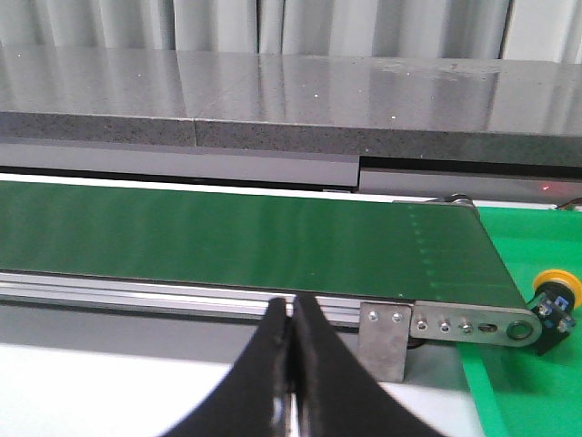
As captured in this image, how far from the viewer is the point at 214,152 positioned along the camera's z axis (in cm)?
62.3

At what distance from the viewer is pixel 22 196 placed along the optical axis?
1.438 feet

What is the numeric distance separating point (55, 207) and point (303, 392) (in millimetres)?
402

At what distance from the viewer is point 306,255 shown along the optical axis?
35.4 cm

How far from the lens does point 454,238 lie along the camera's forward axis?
378mm

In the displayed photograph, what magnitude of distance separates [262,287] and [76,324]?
18.1 centimetres

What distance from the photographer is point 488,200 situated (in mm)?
603

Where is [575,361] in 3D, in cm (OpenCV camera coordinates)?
(22.1, 11.8, 34.7)

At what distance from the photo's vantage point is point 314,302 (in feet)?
0.346

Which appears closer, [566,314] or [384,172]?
[566,314]

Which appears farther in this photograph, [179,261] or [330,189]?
[330,189]

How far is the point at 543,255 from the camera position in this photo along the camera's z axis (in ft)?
1.573

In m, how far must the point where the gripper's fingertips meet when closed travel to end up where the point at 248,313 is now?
0.215

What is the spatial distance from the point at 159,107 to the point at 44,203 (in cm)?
25.6

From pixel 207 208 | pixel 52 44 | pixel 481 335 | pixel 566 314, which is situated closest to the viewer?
pixel 481 335

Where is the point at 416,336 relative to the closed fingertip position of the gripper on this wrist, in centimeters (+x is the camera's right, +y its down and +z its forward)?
(8.6, 5.6, 19.3)

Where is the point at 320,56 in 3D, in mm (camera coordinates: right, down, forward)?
(78, -362, 1079)

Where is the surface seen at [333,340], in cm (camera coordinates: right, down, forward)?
(0.9, 2.6, 8.9)

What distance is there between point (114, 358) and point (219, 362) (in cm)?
8.2

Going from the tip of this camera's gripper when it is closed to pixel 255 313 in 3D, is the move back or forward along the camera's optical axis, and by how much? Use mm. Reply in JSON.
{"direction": "forward", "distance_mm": 207}

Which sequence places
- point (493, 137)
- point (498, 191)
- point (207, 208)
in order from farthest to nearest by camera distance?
1. point (498, 191)
2. point (493, 137)
3. point (207, 208)

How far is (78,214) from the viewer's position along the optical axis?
16.07 inches

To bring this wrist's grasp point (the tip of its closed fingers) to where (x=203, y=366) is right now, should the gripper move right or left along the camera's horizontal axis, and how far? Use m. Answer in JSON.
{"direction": "left", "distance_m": 0.068}

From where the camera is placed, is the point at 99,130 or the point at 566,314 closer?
the point at 566,314

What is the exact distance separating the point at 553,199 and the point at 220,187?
0.448 meters

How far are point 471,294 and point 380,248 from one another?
7.9 cm

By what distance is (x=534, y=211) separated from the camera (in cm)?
50.4
